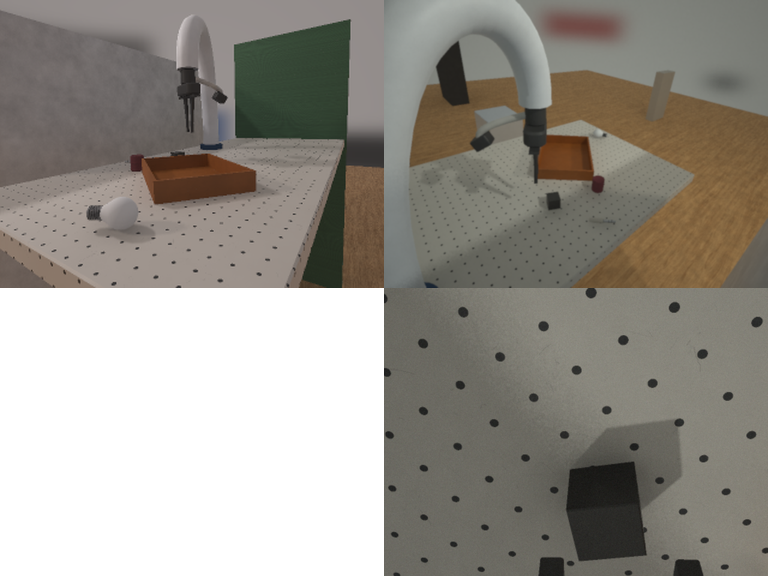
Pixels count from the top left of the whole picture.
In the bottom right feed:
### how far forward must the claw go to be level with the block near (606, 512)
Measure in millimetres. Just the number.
53

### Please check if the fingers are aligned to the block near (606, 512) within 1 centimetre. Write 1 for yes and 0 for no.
0

